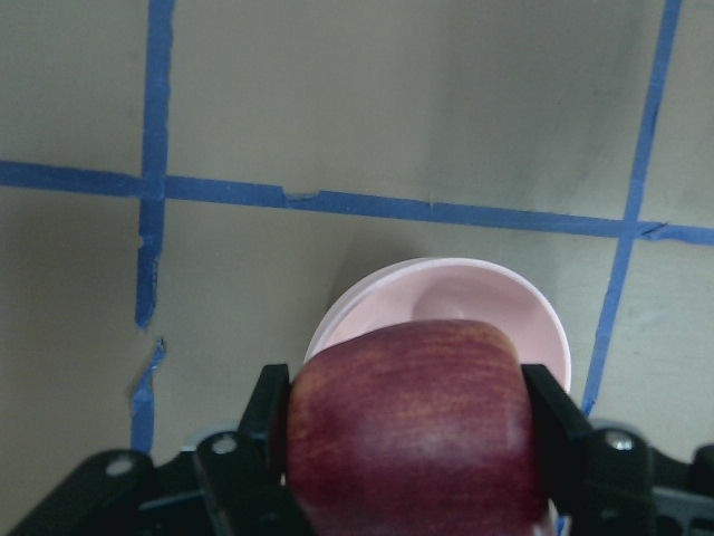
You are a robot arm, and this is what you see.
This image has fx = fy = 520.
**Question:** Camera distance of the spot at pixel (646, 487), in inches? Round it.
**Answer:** Roughly 3 inches.

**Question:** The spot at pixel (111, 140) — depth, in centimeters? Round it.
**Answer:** Roughly 21 centimeters.

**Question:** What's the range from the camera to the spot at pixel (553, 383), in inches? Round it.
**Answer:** Roughly 5 inches.

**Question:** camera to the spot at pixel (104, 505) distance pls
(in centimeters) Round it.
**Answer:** Roughly 9 centimeters.

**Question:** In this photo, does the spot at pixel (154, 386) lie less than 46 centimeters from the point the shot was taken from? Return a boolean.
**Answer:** True

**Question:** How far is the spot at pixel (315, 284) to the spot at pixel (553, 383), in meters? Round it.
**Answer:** Roughly 0.13 meters.

